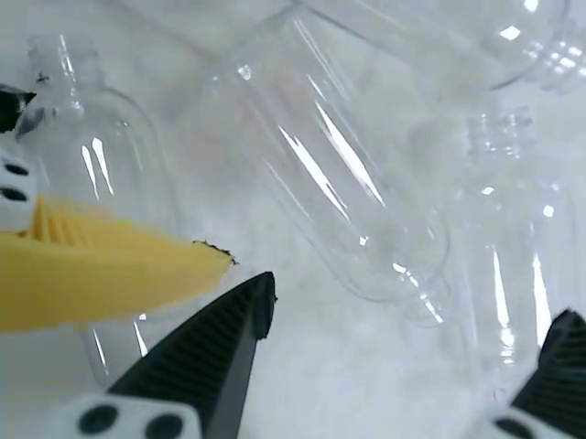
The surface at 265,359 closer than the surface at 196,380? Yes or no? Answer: no
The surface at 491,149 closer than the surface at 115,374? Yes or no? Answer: yes
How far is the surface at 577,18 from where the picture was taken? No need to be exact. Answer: 15 cm
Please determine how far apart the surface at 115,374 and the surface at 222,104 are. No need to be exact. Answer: 13 cm
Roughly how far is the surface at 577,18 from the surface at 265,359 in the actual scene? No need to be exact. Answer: 18 cm
